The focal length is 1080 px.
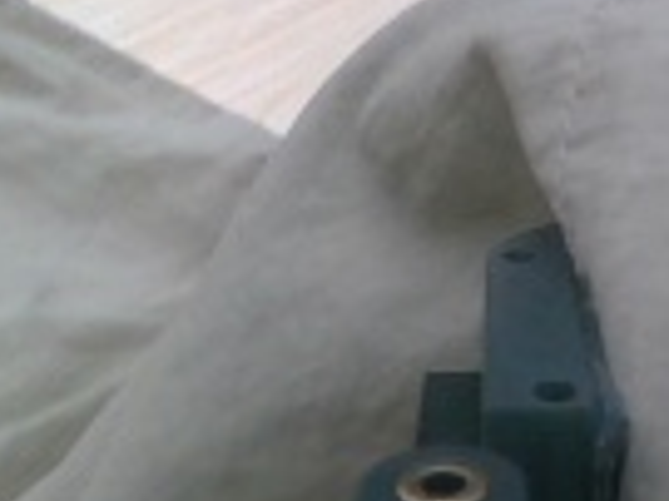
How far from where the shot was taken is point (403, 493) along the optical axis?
72 mm

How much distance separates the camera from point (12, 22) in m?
0.495

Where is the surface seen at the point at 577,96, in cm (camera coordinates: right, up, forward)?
(2.6, 1.6, 11.2)

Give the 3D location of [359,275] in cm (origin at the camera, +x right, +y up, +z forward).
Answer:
(0.4, -0.4, 15.6)

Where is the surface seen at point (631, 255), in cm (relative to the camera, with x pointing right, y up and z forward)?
(2.7, 0.0, 9.3)

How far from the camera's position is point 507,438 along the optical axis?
0.078m

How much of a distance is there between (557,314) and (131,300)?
0.951 feet

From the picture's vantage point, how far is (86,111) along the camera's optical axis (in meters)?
0.450

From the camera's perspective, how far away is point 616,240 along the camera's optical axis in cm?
9.4

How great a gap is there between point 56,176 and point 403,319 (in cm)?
29.4

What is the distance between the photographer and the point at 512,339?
8.8cm

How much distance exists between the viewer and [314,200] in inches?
6.63

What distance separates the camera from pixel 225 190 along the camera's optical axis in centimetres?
42.1

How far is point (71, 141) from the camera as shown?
17.05 inches
